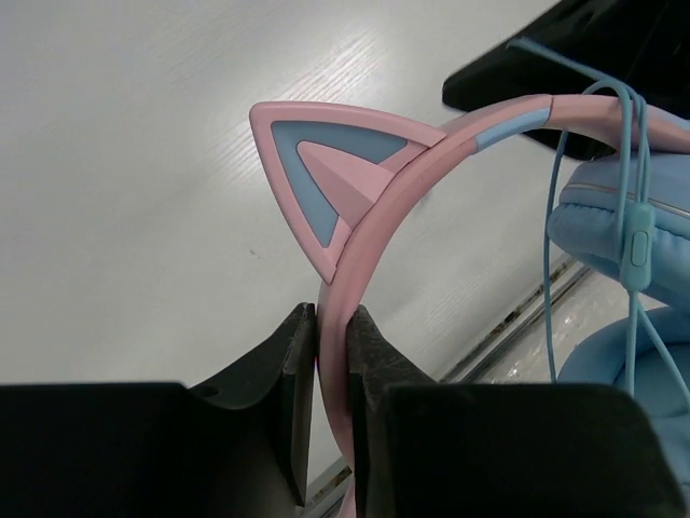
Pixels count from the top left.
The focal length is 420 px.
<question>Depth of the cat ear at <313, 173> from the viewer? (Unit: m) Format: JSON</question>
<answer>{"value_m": 0.106}</answer>
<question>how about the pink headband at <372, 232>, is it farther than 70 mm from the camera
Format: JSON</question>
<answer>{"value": true}</answer>
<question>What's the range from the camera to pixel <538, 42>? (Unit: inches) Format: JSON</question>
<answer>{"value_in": 7.2}</answer>
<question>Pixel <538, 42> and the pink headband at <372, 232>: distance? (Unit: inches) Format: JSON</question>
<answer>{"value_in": 5.4}</answer>
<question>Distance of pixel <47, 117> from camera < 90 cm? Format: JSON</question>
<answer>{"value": true}</answer>
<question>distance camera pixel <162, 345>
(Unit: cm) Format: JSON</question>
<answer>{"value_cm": 36.0}</answer>
